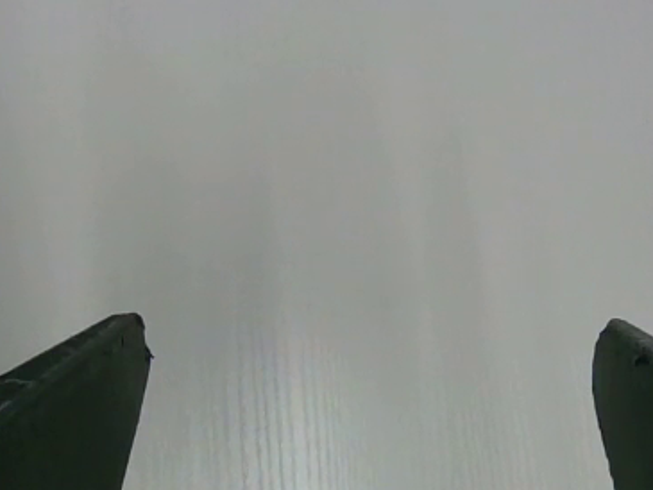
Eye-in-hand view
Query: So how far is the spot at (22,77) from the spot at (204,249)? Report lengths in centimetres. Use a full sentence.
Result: The estimated distance from the spot at (204,249) to the spot at (22,77) is 9.0cm.
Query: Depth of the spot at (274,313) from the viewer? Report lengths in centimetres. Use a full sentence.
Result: The spot at (274,313) is at a depth of 30.5cm.
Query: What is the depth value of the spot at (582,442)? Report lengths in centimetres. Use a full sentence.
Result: In camera coordinates, the spot at (582,442) has a depth of 35.9cm.
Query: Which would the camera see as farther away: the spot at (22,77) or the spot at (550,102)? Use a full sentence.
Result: Of the two, the spot at (22,77) and the spot at (550,102), the farther is the spot at (550,102).
